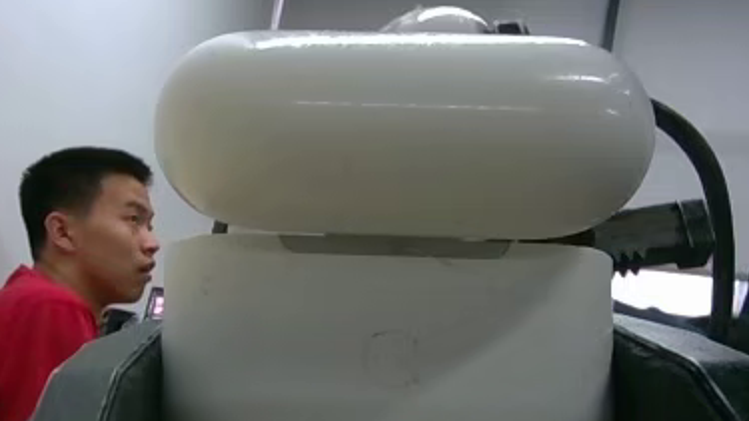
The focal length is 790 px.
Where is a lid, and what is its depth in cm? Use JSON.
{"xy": [404, 132], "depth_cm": 7.8}
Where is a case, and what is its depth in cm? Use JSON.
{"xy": [388, 380], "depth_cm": 8.6}
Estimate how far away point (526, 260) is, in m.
0.086
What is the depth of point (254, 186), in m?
0.082
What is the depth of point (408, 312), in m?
0.086
